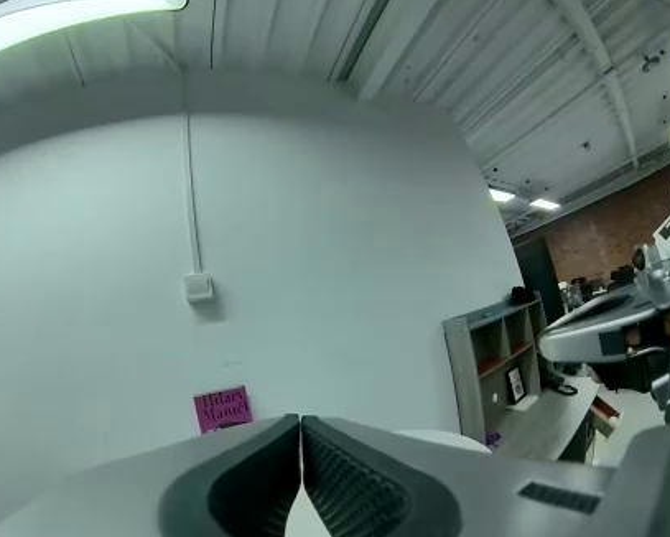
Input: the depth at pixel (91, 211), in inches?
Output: ~25.5 in.
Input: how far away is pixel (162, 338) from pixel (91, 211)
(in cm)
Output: ~56.3 cm.
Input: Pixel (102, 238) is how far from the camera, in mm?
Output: ~644 mm.
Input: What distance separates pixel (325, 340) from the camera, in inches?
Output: ~34.1 in.
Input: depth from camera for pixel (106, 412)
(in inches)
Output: ~19.2 in.
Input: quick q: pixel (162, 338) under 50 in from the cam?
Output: Yes.
